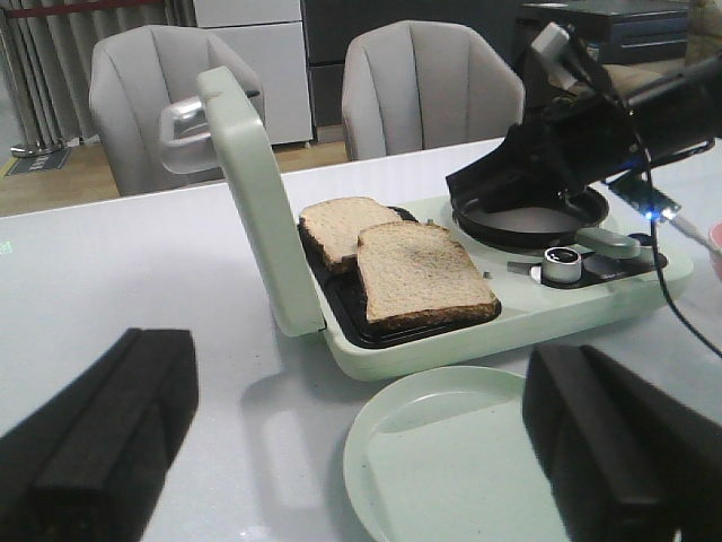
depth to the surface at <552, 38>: 403 mm
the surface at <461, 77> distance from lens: 1425 mm
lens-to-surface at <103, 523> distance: 70 mm
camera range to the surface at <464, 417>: 428 mm
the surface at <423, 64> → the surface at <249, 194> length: 1205 mm
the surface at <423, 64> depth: 1431 mm
